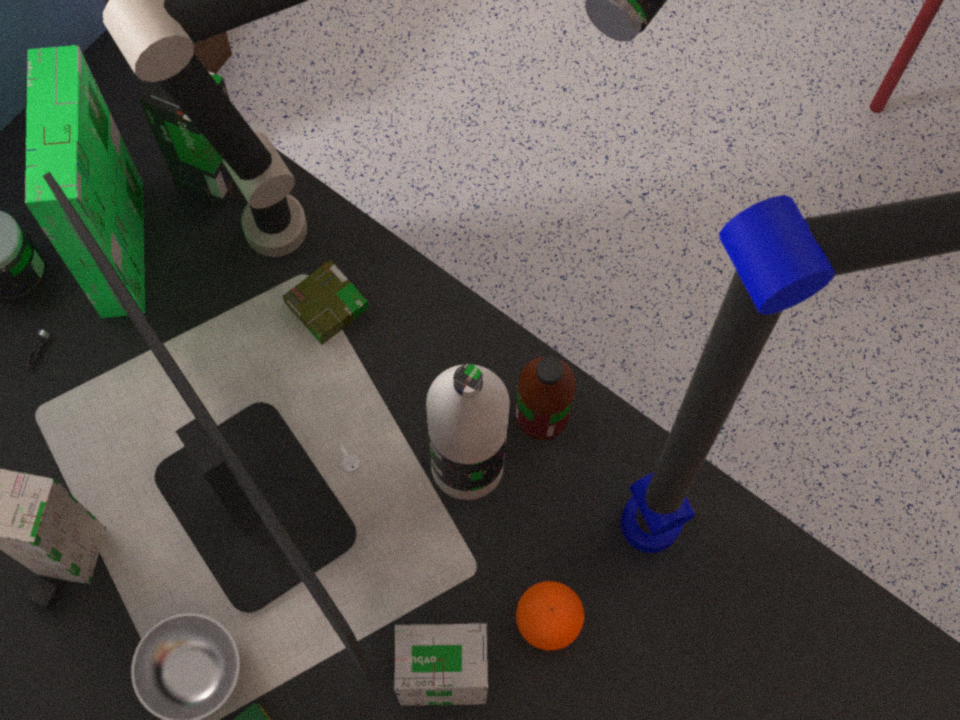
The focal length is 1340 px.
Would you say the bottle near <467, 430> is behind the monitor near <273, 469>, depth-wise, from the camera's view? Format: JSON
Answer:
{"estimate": false}
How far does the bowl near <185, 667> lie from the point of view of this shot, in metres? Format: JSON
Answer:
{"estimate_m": 1.54}
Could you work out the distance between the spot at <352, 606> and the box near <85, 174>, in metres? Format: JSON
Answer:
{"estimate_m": 0.57}
